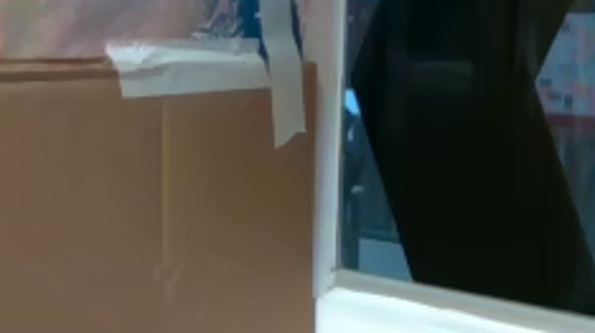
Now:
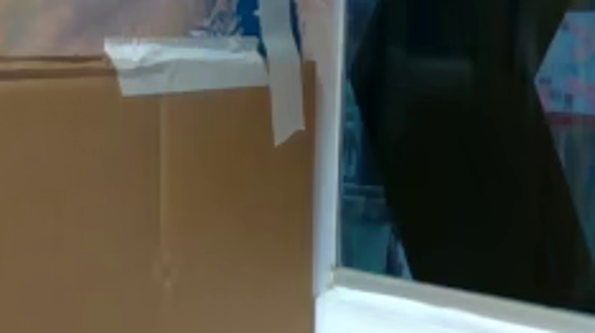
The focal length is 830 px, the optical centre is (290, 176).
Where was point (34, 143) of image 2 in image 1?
[35, 145]
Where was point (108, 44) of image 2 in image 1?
[109, 46]
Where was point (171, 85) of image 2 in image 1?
[172, 87]
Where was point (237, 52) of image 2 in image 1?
[238, 54]
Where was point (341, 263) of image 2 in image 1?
[342, 264]
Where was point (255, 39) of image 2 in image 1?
[256, 41]
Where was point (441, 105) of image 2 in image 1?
[441, 107]
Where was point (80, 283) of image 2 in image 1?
[81, 284]
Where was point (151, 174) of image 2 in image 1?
[152, 175]
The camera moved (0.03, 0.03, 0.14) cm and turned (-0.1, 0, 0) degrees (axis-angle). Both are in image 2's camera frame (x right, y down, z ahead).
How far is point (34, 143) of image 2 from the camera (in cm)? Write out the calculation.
In image 1: (35, 145)
Lens distortion: small
With the camera's turn undone = (35, 145) rotated by (0.1, 0, 0) degrees = (35, 144)
Disparity in x = 35 − 34 = 1 px, too small to triangulate
Estimated depth ≈ 59.6 cm
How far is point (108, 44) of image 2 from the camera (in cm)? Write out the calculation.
In image 1: (109, 46)
Lens distortion: small
With the camera's turn undone = (109, 46) rotated by (0.1, 0, 0) degrees = (109, 45)
Disparity in x = 109 − 108 = 1 px, too small to triangulate
Estimated depth ≈ 64.6 cm
